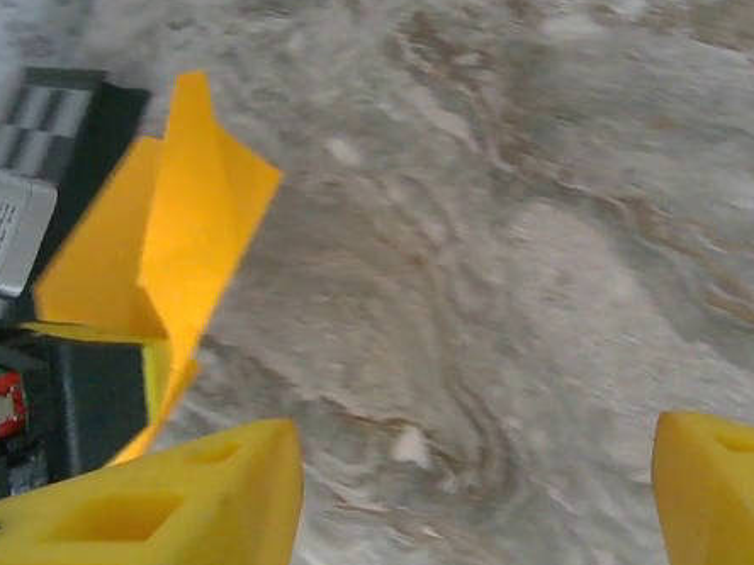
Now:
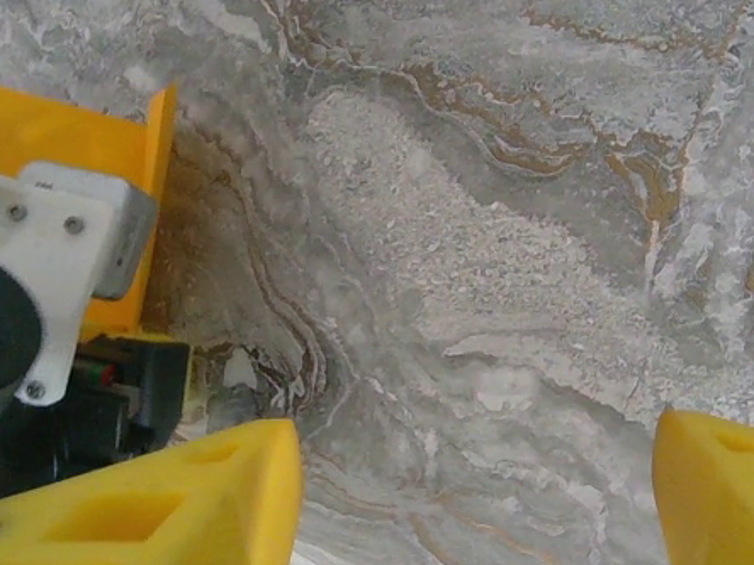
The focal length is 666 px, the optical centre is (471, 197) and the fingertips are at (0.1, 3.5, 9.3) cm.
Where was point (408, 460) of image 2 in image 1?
out of view
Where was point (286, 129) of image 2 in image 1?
[486, 228]
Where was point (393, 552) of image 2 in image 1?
out of view
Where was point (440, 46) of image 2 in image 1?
[657, 183]
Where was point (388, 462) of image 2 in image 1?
out of view
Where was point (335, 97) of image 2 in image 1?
[541, 208]
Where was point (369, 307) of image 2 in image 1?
[556, 416]
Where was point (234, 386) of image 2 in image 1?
[404, 461]
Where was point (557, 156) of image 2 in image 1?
out of view
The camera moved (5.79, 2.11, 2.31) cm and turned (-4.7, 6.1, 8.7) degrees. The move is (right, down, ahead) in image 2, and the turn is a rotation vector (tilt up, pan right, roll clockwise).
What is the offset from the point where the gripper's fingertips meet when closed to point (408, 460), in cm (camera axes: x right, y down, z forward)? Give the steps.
Match in image 1: out of view, so can't triangulate
Depth ~ 24.5 cm
Right of the camera = (x - centre x) * depth / focal length = (408 - 471) * 24.5 / 666 = -2.3 cm
Down from the camera = (y - centre y) * depth / focal length = (460 - 197) * 24.5 / 666 = 9.7 cm
Offset = (right, down, depth) - fingertips = (-2.3, 9.7, 24.5) - (0.1, 3.5, 9.3) = (-2.4, 6.2, 15.2) cm
Would the fingertips close on that exact spot? no
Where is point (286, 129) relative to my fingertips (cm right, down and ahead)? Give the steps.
Match in image 1: (486, 228)
Lens distortion: small
With the camera's turn undone = (486, 228) rotated by (4.7, -6.1, -8.7) degrees = (416, 176)
Disparity in x = 416 - 286 = 130 px
Pixels from centre = 416 - 471 = -55 px
Depth = (focal length * move right - pixels from centre * move ahead) / disparity = (666 * 5.79 - (-55) * 2.31) / 130 = (3856.14 - (-127.05)) / 130 = 3983.19 / 130 = 30.6 cm
Right of the camera = (x - centre x) * depth / focal length = (286 - 471) * 30.6 / 666 = -8.5 cm
Down from the camera = (y - centre y) * depth / focal length = (129 - 197) * 30.6 / 666 = -3.1 cm
Offset = (right, down, depth) - fingertips = (-8.5, -3.1, 30.6) - (0.1, 3.5, 9.3) = (-8.6, -6.6, 21.3) cm
Would the fingertips close on that exact spot? no
